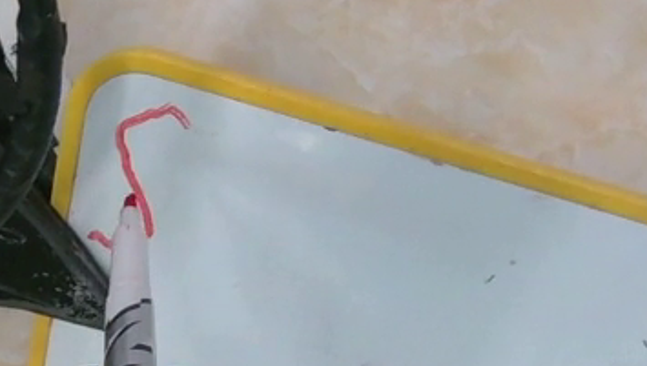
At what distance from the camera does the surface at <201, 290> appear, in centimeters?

Close to 23.0 cm.

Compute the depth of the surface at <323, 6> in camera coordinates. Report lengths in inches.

16.4 in, roughly.

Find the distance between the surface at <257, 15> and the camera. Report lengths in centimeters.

The camera is 40.9 cm from the surface at <257, 15>.

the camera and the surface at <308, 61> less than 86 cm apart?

yes

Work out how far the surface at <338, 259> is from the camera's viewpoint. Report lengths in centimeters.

I'd say 22.3 cm.

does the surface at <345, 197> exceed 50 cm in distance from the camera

no

